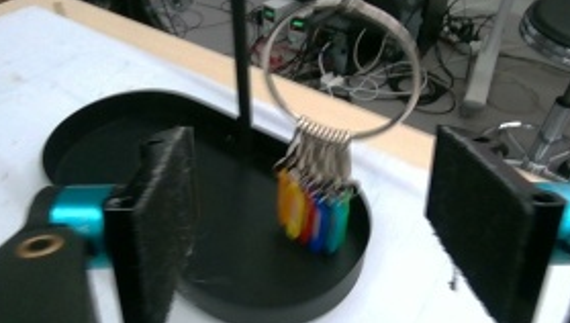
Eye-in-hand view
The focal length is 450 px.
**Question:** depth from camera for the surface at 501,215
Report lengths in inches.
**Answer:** roughly 3.2 in

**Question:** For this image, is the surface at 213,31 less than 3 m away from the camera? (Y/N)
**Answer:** Y

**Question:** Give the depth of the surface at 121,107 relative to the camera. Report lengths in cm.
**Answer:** roughly 43.9 cm

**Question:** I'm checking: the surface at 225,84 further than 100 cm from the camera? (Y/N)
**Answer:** N

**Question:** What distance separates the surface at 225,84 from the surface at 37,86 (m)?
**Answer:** roughly 0.211 m

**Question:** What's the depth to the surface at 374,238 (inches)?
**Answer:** roughly 13.6 in

